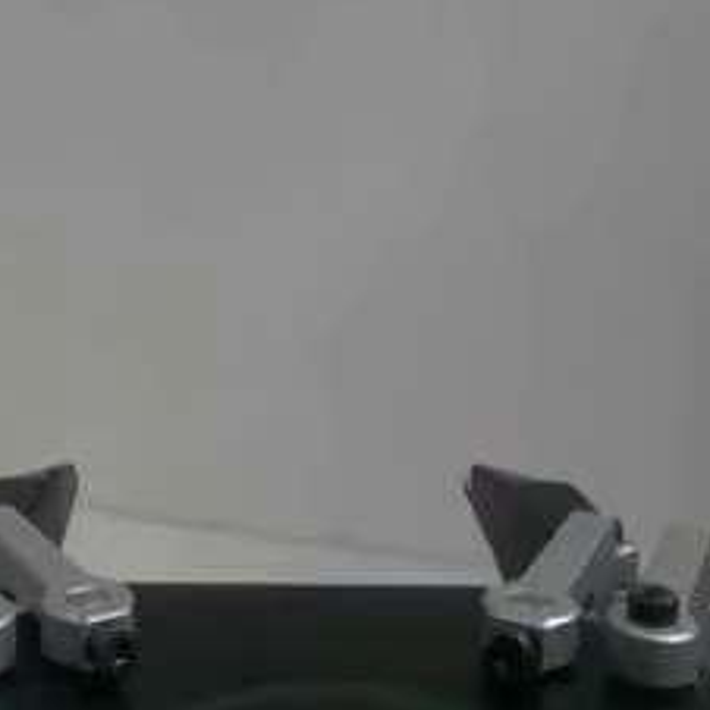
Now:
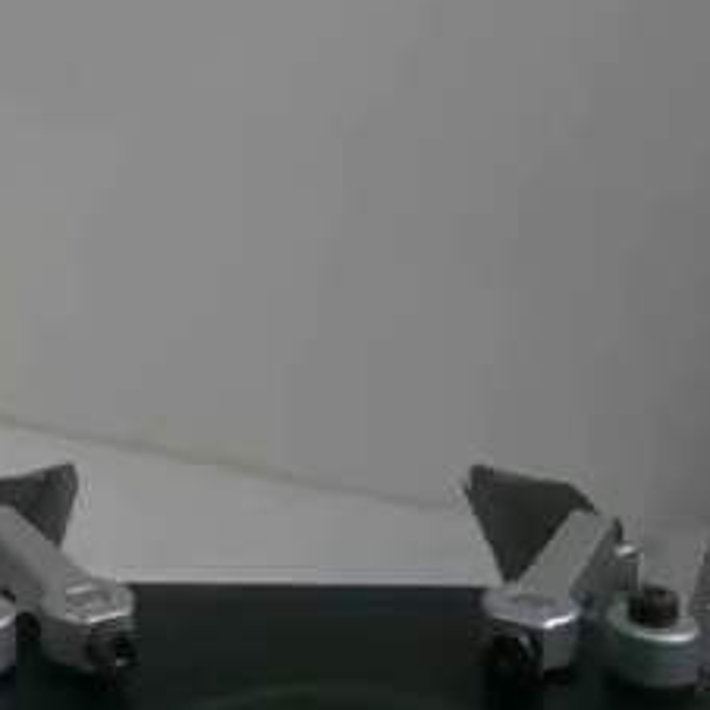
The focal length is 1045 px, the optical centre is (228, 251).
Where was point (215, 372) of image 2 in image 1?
[399, 470]
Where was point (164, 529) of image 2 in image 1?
hidden
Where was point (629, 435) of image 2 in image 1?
out of view
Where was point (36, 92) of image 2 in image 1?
[213, 222]
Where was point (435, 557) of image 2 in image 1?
hidden
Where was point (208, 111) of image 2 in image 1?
[377, 227]
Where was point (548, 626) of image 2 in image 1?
on the gripper
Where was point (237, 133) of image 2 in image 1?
[406, 246]
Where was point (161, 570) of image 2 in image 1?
hidden
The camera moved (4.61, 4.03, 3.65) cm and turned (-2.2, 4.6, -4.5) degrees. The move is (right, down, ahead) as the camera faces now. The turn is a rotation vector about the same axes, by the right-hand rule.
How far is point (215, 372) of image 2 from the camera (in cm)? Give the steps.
In image 1: (399, 470)
Lens distortion: small
Without the rotation = (399, 470) rotated by (2.2, -4.6, 4.5) degrees = (297, 436)
Shift in x = 297 - 215 = 82 px
Pixels from centre = 297 - 228 = 69 px
Depth = (focal length * move right - pixels from centre * move ahead) / shift = (1045 * 4.61 - 69 * 3.65) / 82 = (4817.45 - 251.85) / 82 = 4565.6 / 82 = 55.7 cm
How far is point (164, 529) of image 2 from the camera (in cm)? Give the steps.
In image 1: hidden, so can't triangulate
Depth by eye ~ 47.1 cm
